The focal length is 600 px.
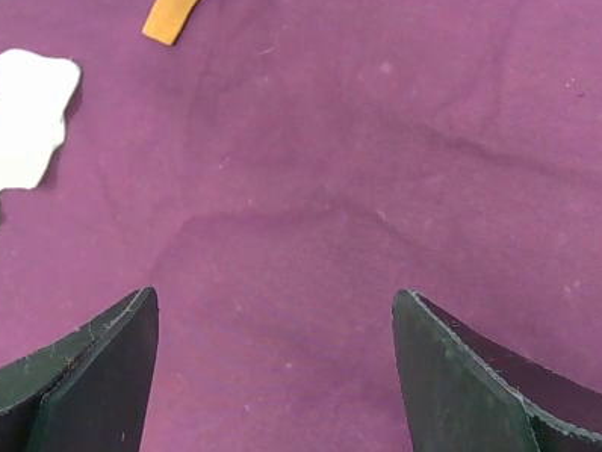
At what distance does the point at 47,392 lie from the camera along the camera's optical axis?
3.23 inches

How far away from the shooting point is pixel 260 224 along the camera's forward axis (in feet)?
0.808

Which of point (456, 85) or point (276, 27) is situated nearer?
point (456, 85)

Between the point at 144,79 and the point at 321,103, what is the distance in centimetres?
9.5

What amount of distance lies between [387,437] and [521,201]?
0.313 ft

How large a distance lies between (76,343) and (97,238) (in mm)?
188

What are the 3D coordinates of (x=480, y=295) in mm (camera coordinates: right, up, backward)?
(62, -24, -207)

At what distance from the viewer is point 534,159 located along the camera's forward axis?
205 millimetres

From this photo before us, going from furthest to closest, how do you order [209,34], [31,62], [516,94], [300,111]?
[31,62], [209,34], [300,111], [516,94]

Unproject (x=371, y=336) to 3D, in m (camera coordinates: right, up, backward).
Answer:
(0.026, -0.041, -0.221)

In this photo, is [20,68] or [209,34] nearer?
[209,34]

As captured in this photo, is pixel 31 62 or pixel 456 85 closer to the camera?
pixel 456 85

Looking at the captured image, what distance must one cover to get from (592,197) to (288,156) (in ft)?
0.370

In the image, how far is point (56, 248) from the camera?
0.293 meters

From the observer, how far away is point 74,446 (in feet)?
0.289

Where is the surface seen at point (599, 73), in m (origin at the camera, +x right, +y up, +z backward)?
(0.099, 0.051, -0.200)

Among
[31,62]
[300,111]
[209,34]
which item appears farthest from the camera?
[31,62]

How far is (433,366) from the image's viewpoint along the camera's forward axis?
113 mm

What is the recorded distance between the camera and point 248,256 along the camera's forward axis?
24.7 centimetres

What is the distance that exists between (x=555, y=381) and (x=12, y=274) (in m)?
0.286

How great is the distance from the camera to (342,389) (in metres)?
0.223

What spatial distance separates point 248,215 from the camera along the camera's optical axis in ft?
0.818

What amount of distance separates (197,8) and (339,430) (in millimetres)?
195
